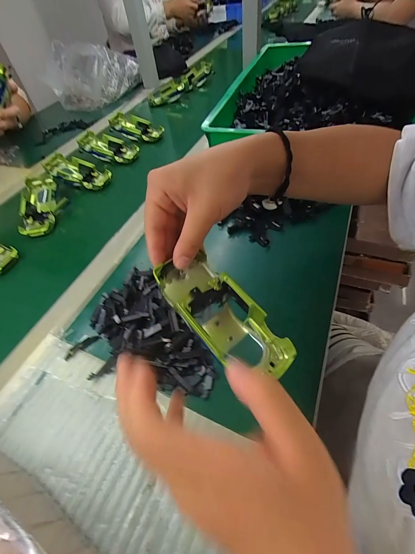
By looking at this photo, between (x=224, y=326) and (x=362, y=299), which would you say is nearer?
(x=224, y=326)

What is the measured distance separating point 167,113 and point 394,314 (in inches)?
64.22

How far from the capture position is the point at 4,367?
312 mm

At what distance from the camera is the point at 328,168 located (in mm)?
271

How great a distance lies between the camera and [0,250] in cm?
44.1

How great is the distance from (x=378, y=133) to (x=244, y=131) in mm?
220

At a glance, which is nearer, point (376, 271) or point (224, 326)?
point (224, 326)

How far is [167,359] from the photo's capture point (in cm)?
29.0

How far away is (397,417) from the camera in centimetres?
21.1

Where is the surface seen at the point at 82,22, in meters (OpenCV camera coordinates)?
(-0.551, -1.114, 1.181)

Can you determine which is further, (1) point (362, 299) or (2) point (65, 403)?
(1) point (362, 299)

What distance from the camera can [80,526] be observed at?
212 millimetres

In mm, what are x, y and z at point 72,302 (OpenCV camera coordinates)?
(-181, 34, 361)

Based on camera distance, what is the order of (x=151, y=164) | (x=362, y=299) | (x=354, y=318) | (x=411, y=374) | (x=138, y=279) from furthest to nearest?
(x=362, y=299) > (x=354, y=318) > (x=151, y=164) > (x=138, y=279) > (x=411, y=374)

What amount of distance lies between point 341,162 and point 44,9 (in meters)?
1.597

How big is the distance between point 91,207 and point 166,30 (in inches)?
46.30

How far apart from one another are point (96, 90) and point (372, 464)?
102.1 cm

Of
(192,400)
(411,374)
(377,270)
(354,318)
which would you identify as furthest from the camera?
(377,270)

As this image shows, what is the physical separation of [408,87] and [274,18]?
1204mm

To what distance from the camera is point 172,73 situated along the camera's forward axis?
972mm

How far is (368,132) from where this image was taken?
274 mm

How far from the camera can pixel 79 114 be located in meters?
0.835

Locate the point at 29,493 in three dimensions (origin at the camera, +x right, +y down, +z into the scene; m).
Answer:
(-0.144, 0.175, 0.217)
